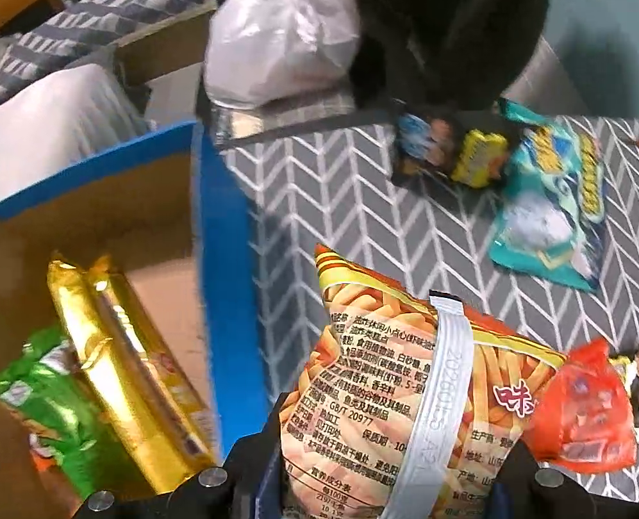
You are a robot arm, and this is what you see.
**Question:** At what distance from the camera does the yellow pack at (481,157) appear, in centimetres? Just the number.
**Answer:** 24.9

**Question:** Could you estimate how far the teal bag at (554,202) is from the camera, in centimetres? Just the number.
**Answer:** 27.1

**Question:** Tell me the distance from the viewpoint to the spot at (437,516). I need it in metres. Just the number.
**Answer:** 0.073

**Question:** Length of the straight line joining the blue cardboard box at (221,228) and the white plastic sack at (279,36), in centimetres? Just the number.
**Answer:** 41.1

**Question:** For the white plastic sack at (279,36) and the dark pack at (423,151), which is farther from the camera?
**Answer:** white plastic sack

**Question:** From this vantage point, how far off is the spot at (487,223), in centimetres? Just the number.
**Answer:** 29.3

